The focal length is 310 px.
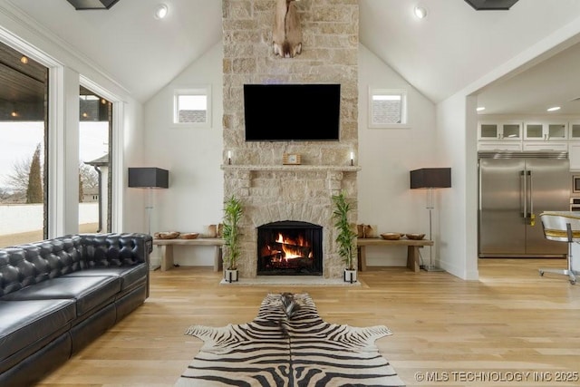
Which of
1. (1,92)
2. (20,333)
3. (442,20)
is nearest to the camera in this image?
(20,333)

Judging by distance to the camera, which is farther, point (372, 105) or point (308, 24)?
point (372, 105)

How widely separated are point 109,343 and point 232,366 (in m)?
1.14

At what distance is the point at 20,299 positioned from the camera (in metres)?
2.28

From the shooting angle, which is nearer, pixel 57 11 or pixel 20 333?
pixel 20 333

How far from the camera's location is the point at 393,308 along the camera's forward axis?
3354 mm

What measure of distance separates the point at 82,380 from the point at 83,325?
1.53ft

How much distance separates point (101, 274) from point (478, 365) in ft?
10.6

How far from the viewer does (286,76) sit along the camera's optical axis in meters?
4.54

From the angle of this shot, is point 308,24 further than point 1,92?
Yes

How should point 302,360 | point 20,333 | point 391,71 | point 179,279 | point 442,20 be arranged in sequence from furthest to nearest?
point 391,71 > point 179,279 > point 442,20 > point 302,360 > point 20,333

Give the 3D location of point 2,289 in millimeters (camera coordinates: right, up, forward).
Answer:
(-2210, -738, 2387)

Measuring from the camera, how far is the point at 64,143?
353 centimetres

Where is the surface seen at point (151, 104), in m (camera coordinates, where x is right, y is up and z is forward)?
(-2.44, 1.57, 5.48)

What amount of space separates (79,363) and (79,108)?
3046mm

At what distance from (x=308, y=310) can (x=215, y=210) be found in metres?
2.77

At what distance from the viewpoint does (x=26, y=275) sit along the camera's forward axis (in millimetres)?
2590

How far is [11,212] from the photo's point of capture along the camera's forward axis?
302 centimetres

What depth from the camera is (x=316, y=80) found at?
454 centimetres

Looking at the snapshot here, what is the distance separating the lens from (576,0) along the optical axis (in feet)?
8.66

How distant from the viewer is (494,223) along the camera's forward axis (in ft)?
19.6

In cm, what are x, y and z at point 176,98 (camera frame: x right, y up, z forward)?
(-201, 168, 549)

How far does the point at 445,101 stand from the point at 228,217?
4002 mm
